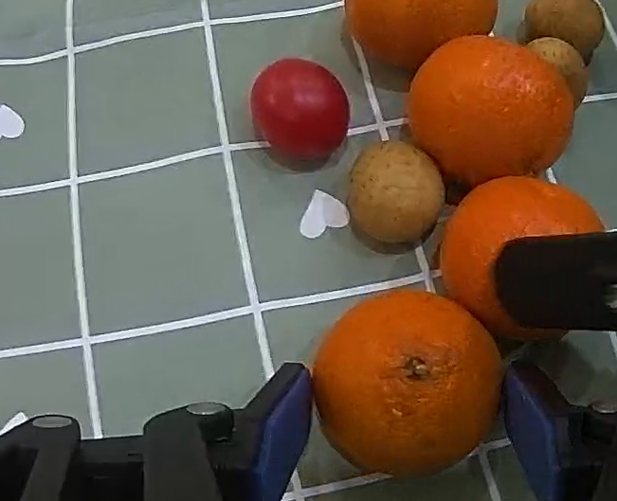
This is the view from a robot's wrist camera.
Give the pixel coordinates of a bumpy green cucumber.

Bumpy green cucumber not found

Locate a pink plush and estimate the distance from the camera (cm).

No pink plush visible

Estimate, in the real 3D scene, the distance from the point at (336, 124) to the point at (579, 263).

About 9.0 centimetres

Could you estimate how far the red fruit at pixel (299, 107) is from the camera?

About 18.9 centimetres

